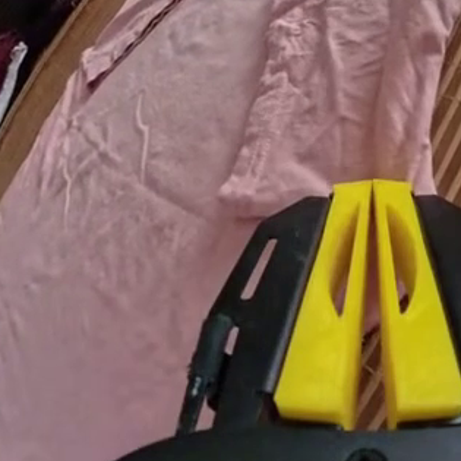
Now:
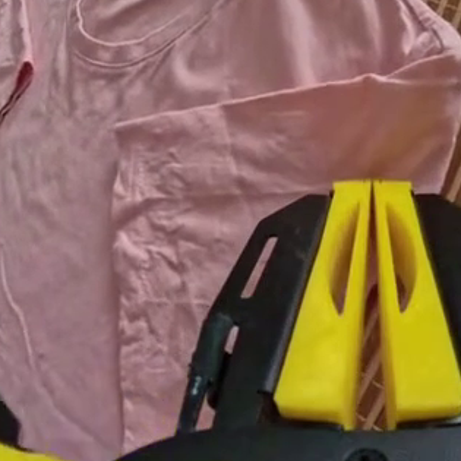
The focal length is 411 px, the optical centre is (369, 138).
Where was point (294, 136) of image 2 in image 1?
out of view
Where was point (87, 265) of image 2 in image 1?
[230, 63]
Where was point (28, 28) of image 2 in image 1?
out of view
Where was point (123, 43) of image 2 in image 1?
out of view
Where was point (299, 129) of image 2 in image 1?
out of view
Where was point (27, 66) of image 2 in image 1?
out of view
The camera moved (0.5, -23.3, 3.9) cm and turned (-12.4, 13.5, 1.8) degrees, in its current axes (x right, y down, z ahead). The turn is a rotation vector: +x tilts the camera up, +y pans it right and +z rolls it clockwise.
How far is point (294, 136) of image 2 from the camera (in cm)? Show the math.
In image 1: out of view, so can't triangulate
Depth ≈ 23.2 cm
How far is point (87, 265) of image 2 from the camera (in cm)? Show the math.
In image 1: (230, 63)
Lens distortion: too large to triangulate
Depth ≈ 26.2 cm
